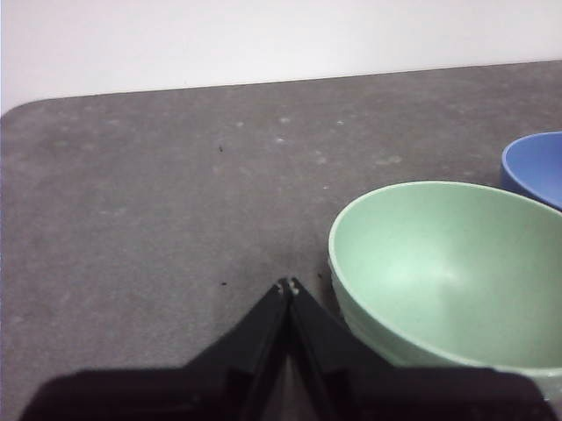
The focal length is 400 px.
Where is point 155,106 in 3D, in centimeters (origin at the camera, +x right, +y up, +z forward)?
(-22.2, 17.6, 67.3)

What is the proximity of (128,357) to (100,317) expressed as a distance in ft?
0.151

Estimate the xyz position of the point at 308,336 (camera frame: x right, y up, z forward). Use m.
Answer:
(0.005, -0.029, 0.091)

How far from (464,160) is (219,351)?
450 mm

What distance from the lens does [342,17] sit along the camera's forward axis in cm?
73.7

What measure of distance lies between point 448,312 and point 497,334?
0.103 ft

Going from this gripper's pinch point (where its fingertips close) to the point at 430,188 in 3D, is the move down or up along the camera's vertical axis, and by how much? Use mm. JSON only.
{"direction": "up", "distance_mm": 43}

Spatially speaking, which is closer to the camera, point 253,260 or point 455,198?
point 455,198

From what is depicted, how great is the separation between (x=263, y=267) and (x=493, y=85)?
0.600 m

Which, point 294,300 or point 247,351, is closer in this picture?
point 247,351

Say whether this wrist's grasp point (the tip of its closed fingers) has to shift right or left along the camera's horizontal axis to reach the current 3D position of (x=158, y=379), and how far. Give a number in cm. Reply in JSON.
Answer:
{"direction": "left", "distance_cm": 1.8}

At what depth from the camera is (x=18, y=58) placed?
690 mm

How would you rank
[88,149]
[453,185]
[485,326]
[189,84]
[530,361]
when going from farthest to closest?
[189,84] → [88,149] → [453,185] → [485,326] → [530,361]

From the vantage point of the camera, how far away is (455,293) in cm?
27.5

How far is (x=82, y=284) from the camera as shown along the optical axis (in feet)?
1.024

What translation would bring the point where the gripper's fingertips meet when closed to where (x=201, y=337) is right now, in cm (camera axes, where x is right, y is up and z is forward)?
(-5.7, -5.7, 13.4)

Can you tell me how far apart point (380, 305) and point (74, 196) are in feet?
1.109

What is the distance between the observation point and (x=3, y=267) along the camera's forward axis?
0.333 metres

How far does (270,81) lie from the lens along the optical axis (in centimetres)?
77.9

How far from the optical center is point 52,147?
0.536 m

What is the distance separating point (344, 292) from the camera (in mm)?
196

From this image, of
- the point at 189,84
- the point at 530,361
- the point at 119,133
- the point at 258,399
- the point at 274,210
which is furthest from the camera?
the point at 189,84

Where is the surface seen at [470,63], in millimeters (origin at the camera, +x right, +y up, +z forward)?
(374, 303, 823)

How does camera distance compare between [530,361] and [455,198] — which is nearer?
[530,361]

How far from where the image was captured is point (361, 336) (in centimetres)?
19.7

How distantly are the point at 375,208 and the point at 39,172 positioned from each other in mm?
411

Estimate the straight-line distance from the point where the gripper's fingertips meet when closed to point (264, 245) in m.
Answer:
0.214
